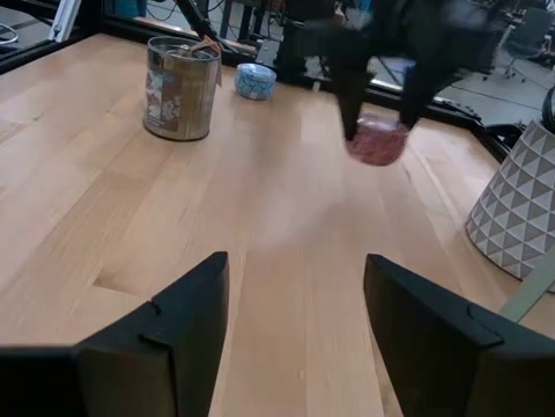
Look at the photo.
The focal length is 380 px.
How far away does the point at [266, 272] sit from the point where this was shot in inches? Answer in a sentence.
The point at [266, 272] sits about 11.3 inches away.
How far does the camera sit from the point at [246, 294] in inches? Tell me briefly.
Somewhere near 10.4 inches.
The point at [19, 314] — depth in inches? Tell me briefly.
Approximately 8.2 inches.
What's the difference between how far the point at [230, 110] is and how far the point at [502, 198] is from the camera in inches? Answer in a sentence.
My estimate is 6.0 inches.
